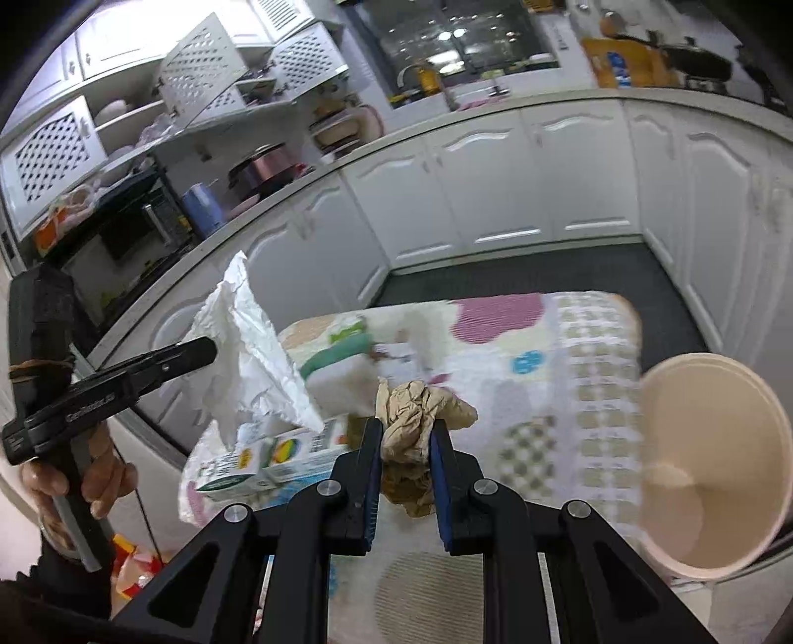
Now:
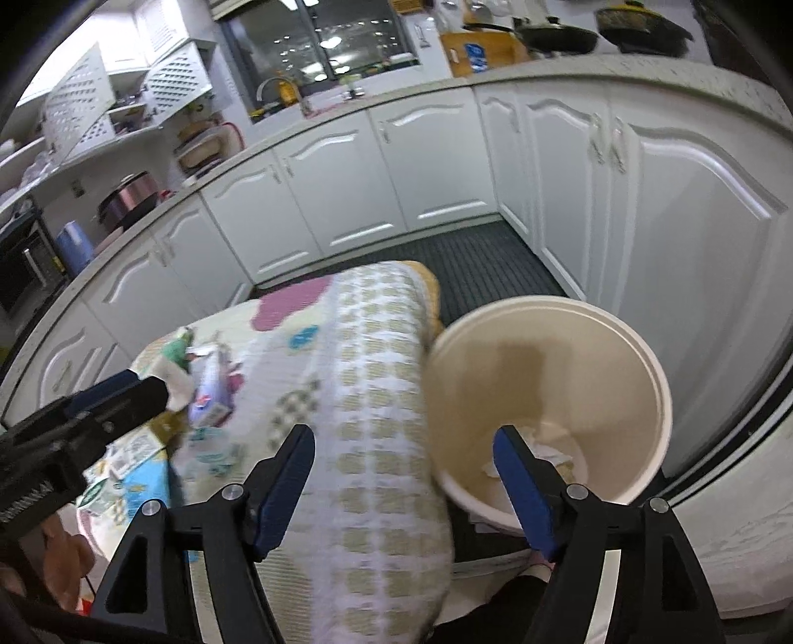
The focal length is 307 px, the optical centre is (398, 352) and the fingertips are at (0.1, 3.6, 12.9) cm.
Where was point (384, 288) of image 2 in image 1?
[608, 326]
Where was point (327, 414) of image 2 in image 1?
[566, 456]
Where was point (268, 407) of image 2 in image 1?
[494, 436]
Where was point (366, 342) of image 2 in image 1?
[602, 384]
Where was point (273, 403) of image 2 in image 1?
[499, 433]
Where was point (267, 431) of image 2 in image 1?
[497, 463]
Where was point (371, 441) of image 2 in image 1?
[613, 490]
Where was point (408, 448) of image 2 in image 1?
[640, 499]
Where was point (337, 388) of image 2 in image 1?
[574, 428]
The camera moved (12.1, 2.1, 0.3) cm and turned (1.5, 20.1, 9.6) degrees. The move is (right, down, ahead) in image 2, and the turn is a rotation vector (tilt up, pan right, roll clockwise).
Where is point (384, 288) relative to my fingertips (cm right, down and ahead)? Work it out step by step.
In image 1: (608, 326)
Lens distortion: too large to triangulate
Estimated depth ≈ 31.7 cm
Right of the camera = (x - centre x) * depth / focal length = (384 - 398) * 31.7 / 307 = -1.4 cm
Down from the camera = (y - centre y) * depth / focal length = (288 - 352) * 31.7 / 307 = -6.6 cm
From the fingertips = (right, down, depth) - fingertips = (-1.4, -6.6, 31.7) - (0.1, 3.6, 12.9) = (-1.5, -10.2, 18.8) cm
If I closed now, would that point be between the fingertips? no
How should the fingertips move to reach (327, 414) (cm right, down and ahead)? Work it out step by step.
In image 1: (566, 456)
Lens distortion: too large to triangulate
Estimated depth ≈ 23.2 cm
Right of the camera ≈ -5.6 cm
Down from the camera ≈ 4.9 cm
From the fingertips = (right, down, depth) - fingertips = (-5.6, 4.9, 23.2) - (0.1, 3.6, 12.9) = (-5.7, 1.3, 10.3) cm
If I closed now, would that point be between the fingertips? no
